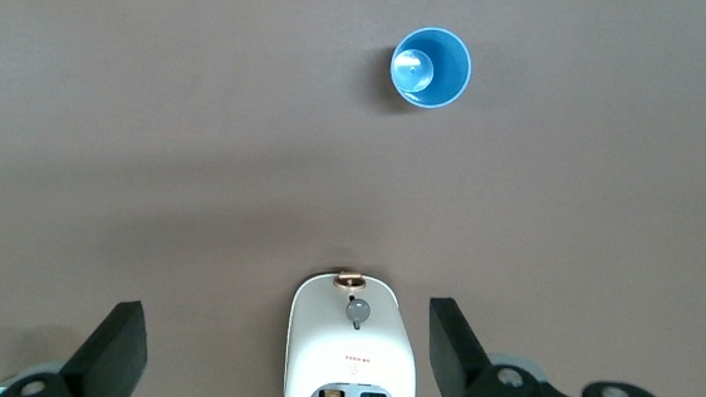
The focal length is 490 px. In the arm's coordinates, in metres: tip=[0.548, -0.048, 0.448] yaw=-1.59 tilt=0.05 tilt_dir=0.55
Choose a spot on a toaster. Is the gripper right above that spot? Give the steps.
Toaster: pixel (351, 348)
Where the gripper would land: (317, 151)
Error right in the picture ≈ 0.034 m
Error up in the picture ≈ -0.175 m
Picture right, in the arm's axes = (cos(yaw), sin(yaw)) = (cos(-1.59), sin(-1.59)) = (-0.019, -1.000)
Picture up, in the arm's axes = (-sin(yaw), cos(yaw)) = (1.000, -0.019)
Move = error right × picture right + error up × picture up = 0.034 × (-0.019, -1.000) + (-0.175) × (1.000, -0.019) = (-0.176, -0.031) m
Goal = tip + move = (0.548, -0.048) + (-0.176, -0.031) = (0.372, -0.079) m
Distance to move = √((-0.176)² + (-0.031)²) = 0.179 m
Lined up (within 0.02 m)? 0.179 ≥ 0.02, so no
